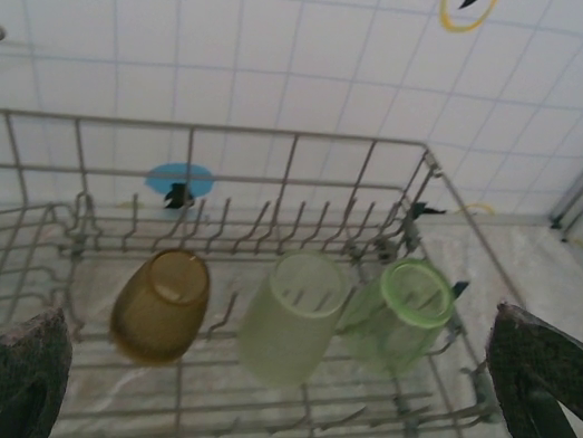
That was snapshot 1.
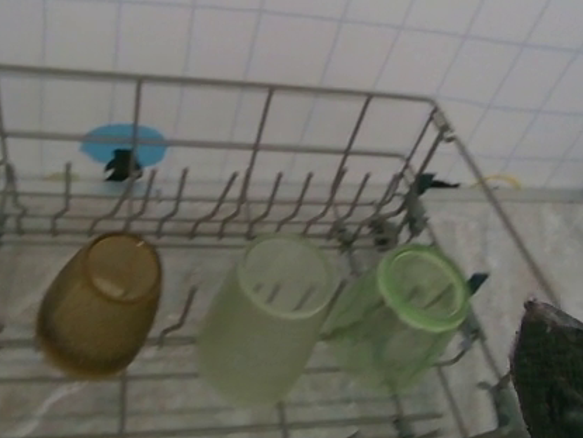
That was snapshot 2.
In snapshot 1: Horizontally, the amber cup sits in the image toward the left.
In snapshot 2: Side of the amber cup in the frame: left.
